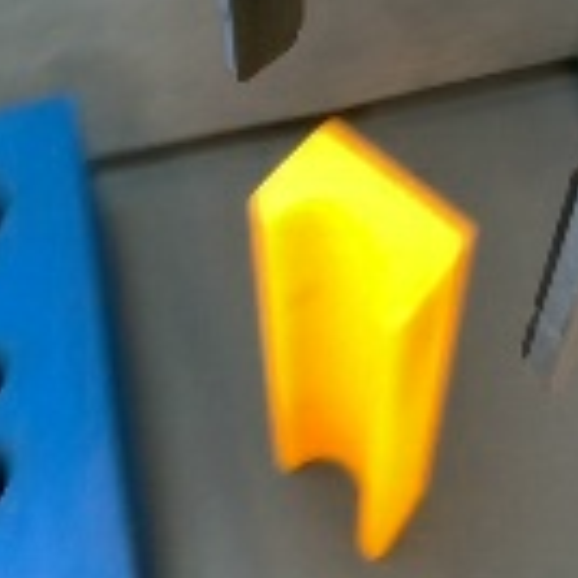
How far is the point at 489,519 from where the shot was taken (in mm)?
230

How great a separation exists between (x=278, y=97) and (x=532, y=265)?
0.431 ft

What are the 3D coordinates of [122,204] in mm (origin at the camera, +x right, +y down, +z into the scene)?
(-74, -28, 313)

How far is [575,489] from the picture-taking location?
23.4cm

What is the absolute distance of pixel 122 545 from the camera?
0.180 meters

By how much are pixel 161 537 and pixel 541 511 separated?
133mm

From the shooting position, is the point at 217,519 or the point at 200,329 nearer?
the point at 217,519

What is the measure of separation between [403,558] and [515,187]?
0.492 ft

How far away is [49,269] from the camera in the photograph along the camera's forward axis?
229 millimetres

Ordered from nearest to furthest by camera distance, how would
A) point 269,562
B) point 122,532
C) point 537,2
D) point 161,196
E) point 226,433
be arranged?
point 122,532 → point 269,562 → point 226,433 → point 161,196 → point 537,2

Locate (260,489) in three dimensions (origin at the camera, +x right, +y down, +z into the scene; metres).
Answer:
(-0.010, 0.054, 0.241)

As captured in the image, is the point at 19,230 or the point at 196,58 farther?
the point at 196,58

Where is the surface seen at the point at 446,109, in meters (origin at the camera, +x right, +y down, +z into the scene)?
(0.080, -0.068, 0.338)

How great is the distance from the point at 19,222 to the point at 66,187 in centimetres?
1.8

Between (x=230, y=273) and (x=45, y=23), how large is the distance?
11.7 cm

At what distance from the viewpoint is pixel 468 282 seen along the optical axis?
0.283 metres

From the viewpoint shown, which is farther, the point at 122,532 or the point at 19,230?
the point at 19,230

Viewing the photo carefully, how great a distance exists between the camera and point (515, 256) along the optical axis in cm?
28.8

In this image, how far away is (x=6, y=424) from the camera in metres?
0.200

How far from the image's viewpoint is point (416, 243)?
161mm

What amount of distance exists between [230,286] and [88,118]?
0.297 ft

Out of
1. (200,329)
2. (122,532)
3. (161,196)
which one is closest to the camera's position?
(122,532)

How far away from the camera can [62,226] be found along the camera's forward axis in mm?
238
